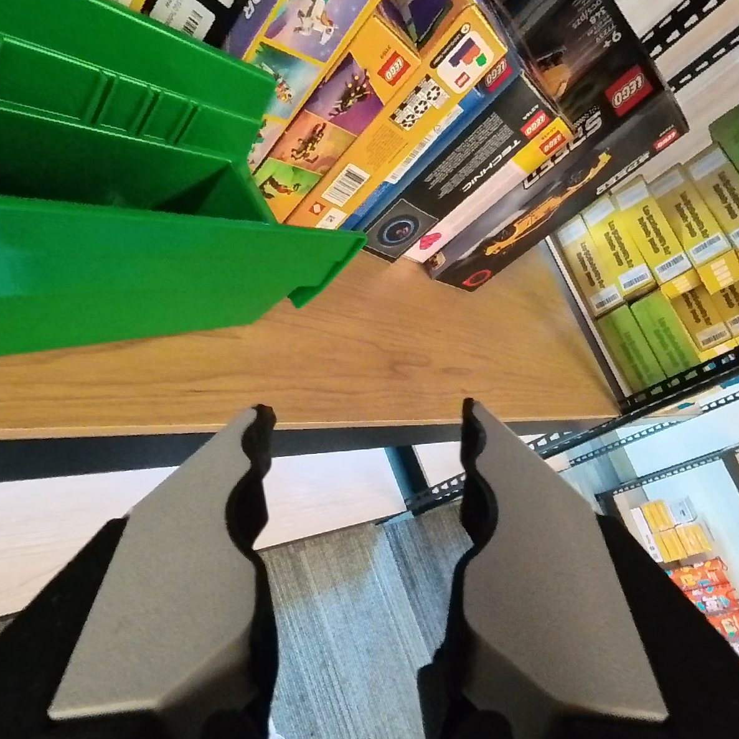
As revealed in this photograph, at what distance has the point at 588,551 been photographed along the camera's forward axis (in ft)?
0.26

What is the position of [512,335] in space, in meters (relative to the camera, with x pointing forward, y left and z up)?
(0.715, -0.200, 0.037)

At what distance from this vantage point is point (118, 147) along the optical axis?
27.3 centimetres

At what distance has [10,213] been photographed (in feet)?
0.46

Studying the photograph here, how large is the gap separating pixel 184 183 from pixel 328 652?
985 millimetres

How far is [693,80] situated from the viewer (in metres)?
1.12

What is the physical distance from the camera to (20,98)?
0.23 m

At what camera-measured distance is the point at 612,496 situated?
257.7 centimetres

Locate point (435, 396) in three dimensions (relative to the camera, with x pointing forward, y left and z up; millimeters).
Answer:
(477, -64, -31)

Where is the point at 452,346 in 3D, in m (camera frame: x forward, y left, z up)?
(0.555, -0.091, 0.018)

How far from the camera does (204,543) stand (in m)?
0.08

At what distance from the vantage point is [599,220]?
1.27 metres

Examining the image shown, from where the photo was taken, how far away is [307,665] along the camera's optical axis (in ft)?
3.10

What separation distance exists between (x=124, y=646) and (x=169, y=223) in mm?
148

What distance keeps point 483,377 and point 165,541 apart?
1.712ft

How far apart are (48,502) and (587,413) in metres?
0.84
